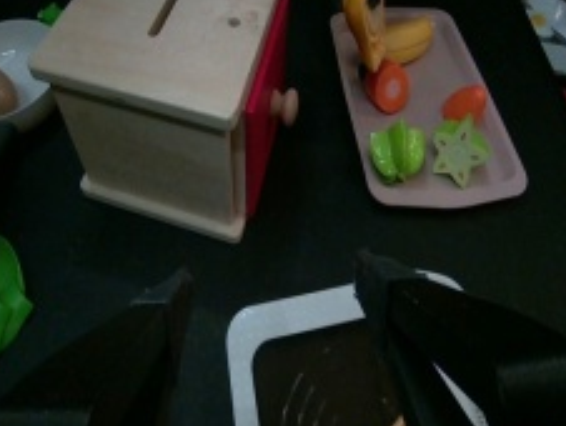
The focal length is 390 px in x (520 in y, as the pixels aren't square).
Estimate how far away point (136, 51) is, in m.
0.277
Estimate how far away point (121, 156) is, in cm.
31.6
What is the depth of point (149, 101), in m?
0.259
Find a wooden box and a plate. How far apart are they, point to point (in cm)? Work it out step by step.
Wooden box: at (171, 68), depth ≈ 26.9 cm
Plate: at (259, 407), depth ≈ 27.9 cm
Difference across the image ≈ 18.8 cm
Depth difference = 27.9 - 26.9 = 1.0 cm
Straight-line distance = √(difference across the image² + depth difference²) = √(18.8² + 1.0²) = 18.8 cm
